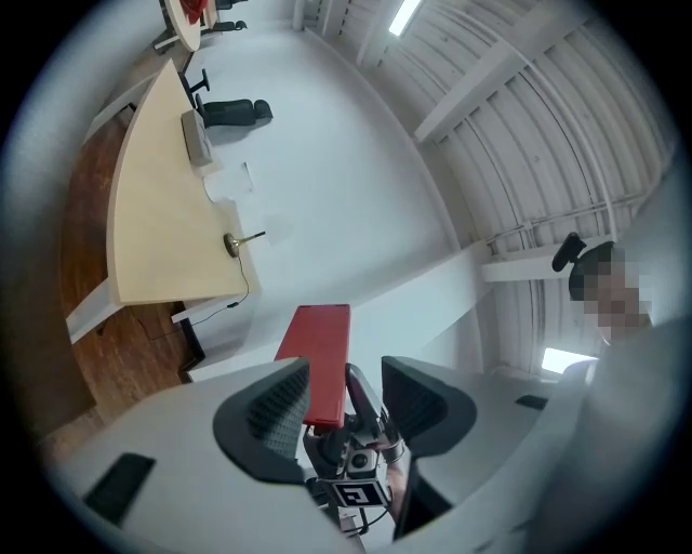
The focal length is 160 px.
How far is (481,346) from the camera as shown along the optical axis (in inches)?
63.97

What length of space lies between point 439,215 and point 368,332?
1541 millimetres

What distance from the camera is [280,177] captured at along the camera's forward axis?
4.170 feet

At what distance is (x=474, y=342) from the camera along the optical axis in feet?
5.645

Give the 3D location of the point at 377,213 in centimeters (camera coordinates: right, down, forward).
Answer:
(33.6, -57.5, 147.5)

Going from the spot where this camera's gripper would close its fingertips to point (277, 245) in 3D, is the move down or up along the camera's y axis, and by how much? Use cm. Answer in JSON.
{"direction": "up", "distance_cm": 28.6}

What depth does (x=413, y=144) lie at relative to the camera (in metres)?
1.515

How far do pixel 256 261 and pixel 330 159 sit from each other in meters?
1.172

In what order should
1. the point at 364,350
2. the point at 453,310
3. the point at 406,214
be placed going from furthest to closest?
the point at 406,214 > the point at 453,310 > the point at 364,350

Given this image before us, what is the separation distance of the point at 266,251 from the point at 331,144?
4.146 ft

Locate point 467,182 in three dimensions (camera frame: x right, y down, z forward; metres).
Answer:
(1.491, -1.098, 1.512)

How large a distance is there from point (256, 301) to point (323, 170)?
1.292 meters

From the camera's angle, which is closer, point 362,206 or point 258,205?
point 258,205

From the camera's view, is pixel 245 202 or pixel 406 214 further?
pixel 406 214

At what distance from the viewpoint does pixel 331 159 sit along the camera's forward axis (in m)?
1.400

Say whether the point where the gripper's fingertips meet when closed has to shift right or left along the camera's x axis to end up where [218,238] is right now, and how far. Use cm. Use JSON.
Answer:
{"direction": "left", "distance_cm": 59.5}

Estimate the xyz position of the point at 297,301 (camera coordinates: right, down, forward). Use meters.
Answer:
(-0.348, 0.211, 1.248)

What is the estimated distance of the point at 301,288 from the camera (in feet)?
4.136

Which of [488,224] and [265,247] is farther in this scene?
[488,224]

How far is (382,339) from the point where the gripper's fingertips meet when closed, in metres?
1.135

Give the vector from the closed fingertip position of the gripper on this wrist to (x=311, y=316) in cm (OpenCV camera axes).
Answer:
(-5.8, 1.7, 15.5)

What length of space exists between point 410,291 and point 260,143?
193.2 centimetres

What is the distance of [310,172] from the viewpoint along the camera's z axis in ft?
4.402

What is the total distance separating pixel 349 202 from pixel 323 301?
2.956 feet

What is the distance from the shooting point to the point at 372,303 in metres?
1.120

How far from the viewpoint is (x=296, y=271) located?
1.261m

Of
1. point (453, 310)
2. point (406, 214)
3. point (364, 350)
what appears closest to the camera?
point (364, 350)
